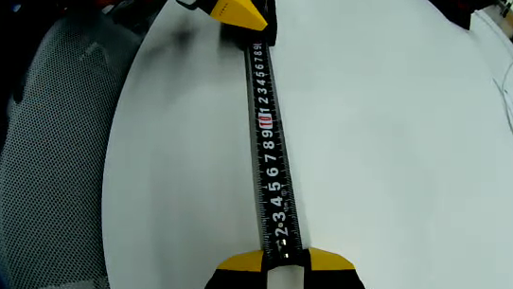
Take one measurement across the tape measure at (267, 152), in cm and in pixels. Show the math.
Actual size ~ 2.1 cm
Edges: (253, 155), (285, 150)
Size in the image = sqrt((285 - 253)**2 + (155 - 150)**2) = 32 px
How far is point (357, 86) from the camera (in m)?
0.174
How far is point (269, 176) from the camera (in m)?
0.123
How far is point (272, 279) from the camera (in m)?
0.120
